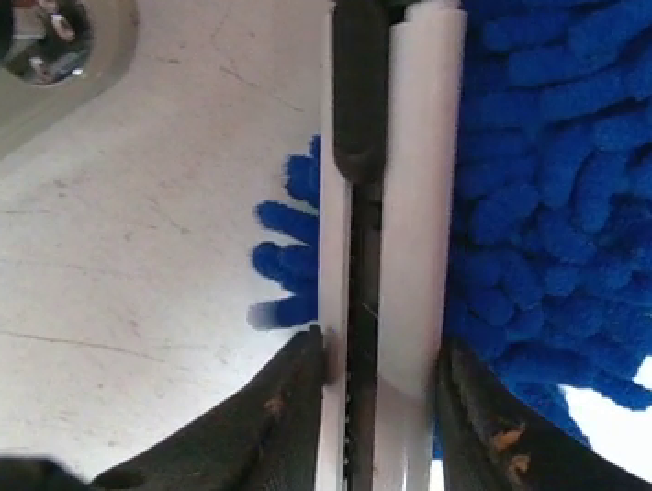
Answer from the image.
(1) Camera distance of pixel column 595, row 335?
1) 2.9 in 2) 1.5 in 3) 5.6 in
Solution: 3)
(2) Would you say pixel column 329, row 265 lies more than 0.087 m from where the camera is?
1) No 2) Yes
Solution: 2)
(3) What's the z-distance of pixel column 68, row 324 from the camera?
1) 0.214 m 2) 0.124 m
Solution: 1)
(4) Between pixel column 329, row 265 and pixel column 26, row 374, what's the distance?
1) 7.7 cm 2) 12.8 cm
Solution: 2)
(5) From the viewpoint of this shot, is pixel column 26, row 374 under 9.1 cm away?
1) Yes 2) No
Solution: 2)
